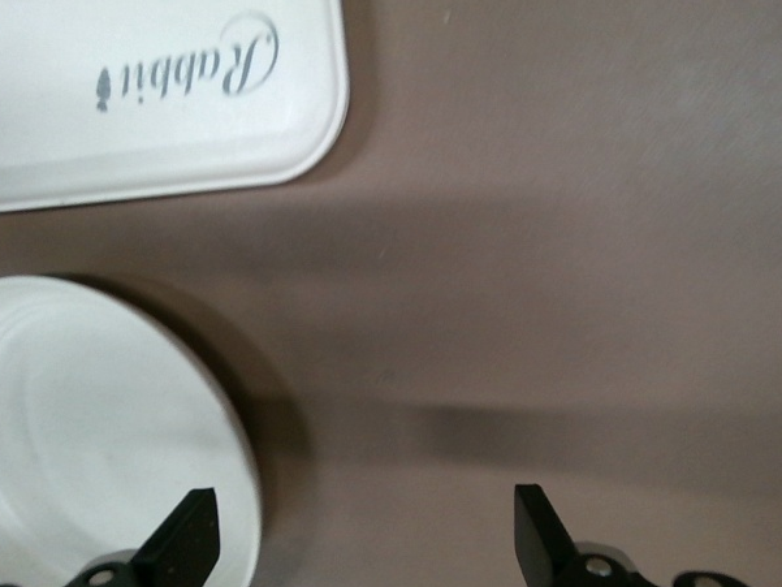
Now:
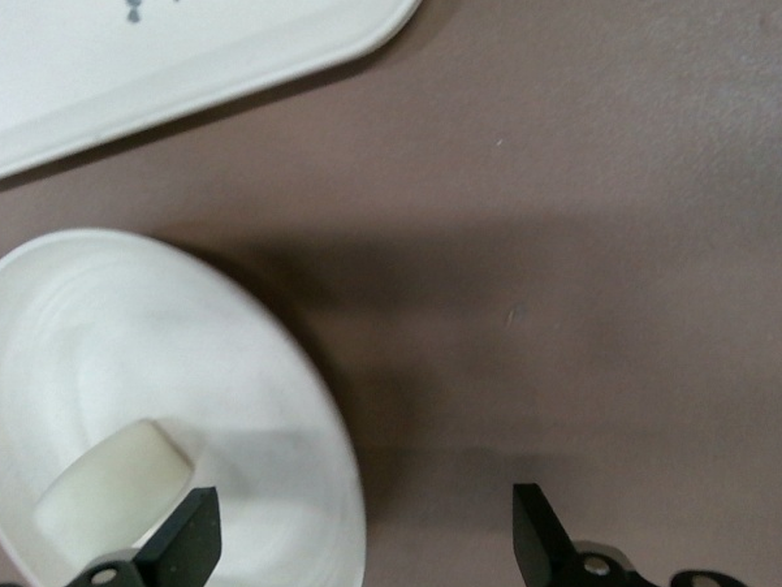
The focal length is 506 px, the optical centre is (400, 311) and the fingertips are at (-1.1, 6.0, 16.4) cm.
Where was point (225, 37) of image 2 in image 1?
[177, 138]
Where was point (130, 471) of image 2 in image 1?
[77, 480]
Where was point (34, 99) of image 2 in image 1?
[6, 152]
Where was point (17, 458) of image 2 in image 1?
out of view
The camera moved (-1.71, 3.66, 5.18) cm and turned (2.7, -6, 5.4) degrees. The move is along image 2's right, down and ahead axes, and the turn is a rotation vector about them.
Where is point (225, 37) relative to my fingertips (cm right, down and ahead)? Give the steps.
In image 1: (177, 138)
Lens distortion: small
With the camera's turn undone = (177, 138) rotated by (-2.7, 6, -5.4) degrees = (227, 189)
Shift in y = 189 - 37 = 152 px
Pixels from centre = 189 - 311 = -122 px
Depth = (focal length × move down - pixels from centre × move ahead) / shift = (506 × 3.66 - (-122) × 5.18) / 152 = (1851.96 - (-631.96)) / 152 = 2483.92 / 152 = 16.3 cm
Right of the camera ≈ -5.7 cm
Down from the camera ≈ -9.0 cm
Offset = (right, down, depth) - fingertips = (-5.7, -9.0, 16.3) - (-1.1, 6.0, 16.4) = (-4.6, -15.0, -0.1) cm
Between the fingers? no
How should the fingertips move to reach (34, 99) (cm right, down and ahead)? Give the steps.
In image 1: (6, 152)
Lens distortion: small
With the camera's turn undone = (6, 152) rotated by (-2.7, 6, -5.4) degrees = (78, 220)
Shift in y = 220 - 99 = 121 px
Pixels from centre = 220 - 311 = -91 px
Depth = (focal length × move down - pixels from centre × move ahead) / shift = (506 × 3.66 - (-91) × 5.18) / 121 = (1851.96 - (-471.38)) / 121 = 2323.34 / 121 = 19.2 cm
Right of the camera ≈ -14.1 cm
Down from the camera ≈ -8.2 cm
Offset = (right, down, depth) - fingertips = (-14.1, -8.2, 19.2) - (-1.1, 6.0, 16.4) = (-13.0, -14.2, 2.8) cm
Between the fingers? no
